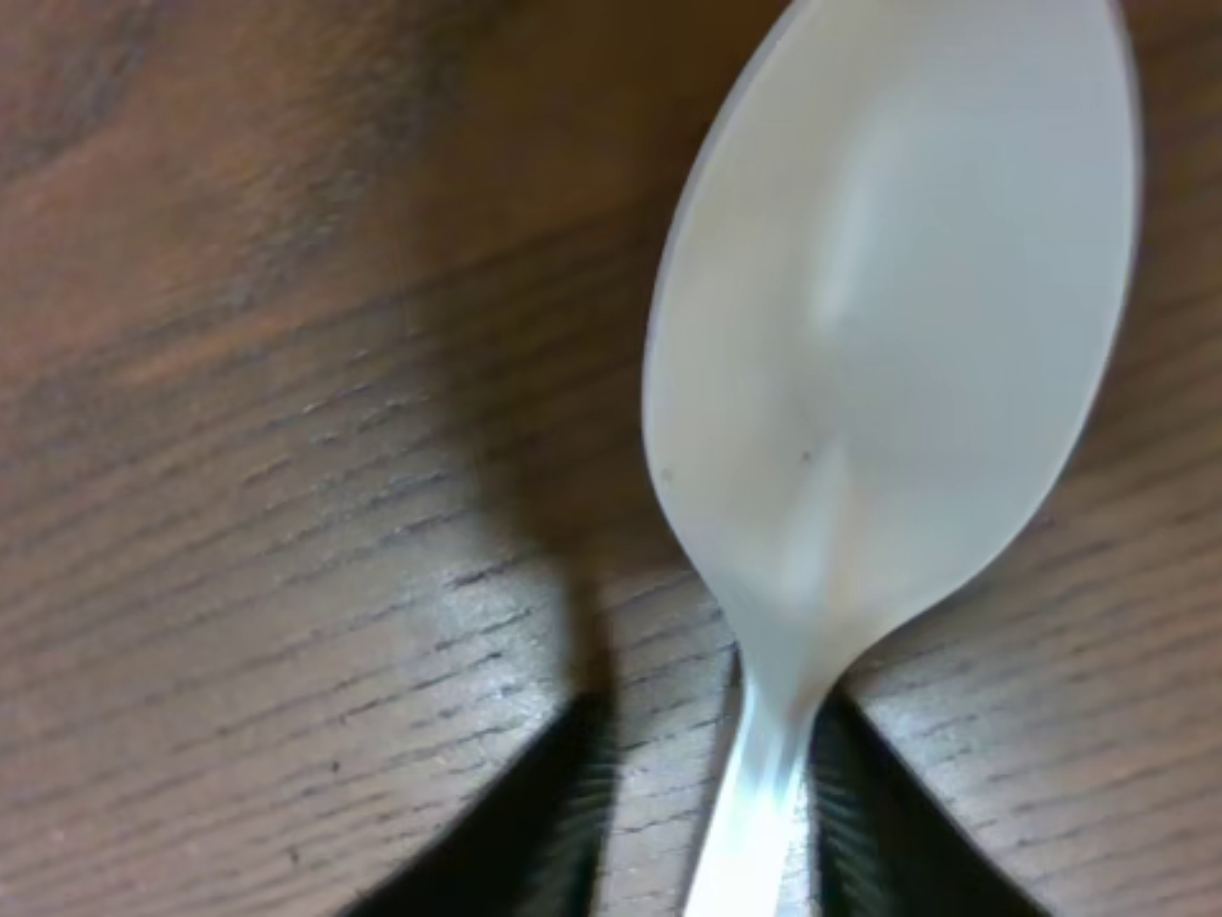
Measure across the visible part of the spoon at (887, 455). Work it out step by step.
True size ≈ 4.0 cm
Edges: (643, 415), (1052, 483)
Apparent size = √((1052 - 643)² + (483 - 415)²) = 415 px
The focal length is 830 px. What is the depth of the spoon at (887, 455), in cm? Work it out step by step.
Depth = focal length · true size / apparent size = 830 · 4.0 / 415 = 8.0 cm
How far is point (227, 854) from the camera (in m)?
0.107
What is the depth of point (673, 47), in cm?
7.1
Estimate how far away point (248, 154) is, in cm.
7.6
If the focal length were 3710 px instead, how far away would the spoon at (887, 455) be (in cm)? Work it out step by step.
Depth = focal length · true size / apparent size = 3710 · 4.0 / 415 = 35.8 cm
